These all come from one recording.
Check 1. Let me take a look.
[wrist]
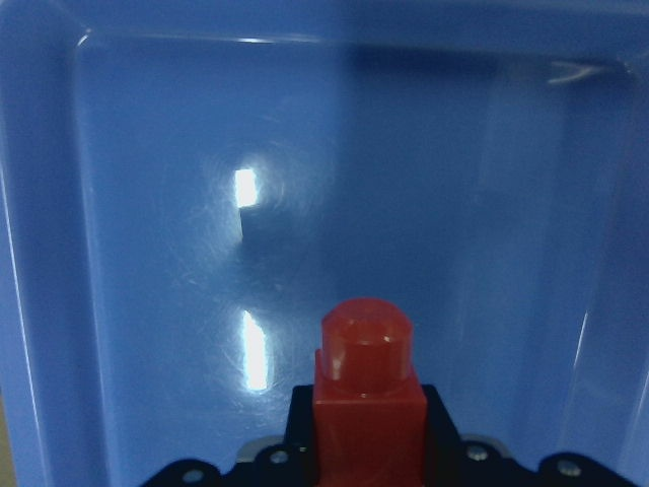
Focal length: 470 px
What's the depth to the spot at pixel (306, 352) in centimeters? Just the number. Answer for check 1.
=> 21.0
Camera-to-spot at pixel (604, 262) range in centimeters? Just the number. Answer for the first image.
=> 20.0
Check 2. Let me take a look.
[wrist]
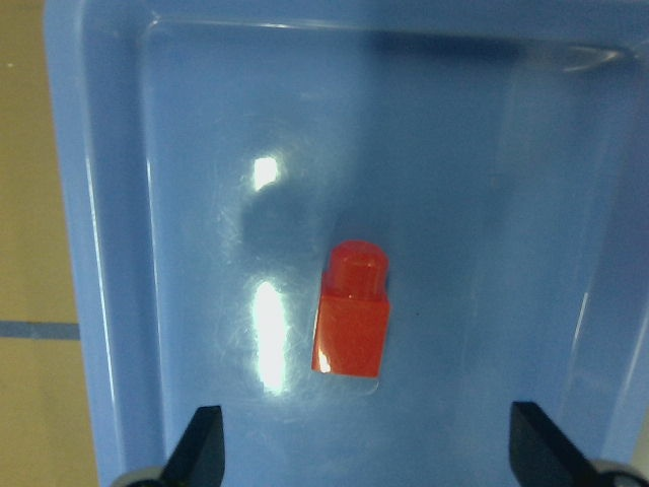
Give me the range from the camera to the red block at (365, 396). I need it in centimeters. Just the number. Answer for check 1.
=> 12.8
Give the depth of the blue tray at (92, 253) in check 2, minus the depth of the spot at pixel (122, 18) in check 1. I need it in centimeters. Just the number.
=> 3.6
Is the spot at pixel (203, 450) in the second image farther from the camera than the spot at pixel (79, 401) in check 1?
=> No.
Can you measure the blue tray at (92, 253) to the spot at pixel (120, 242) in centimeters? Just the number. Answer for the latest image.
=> 1.3
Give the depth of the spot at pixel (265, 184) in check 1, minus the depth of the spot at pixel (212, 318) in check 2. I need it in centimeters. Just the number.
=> -4.9
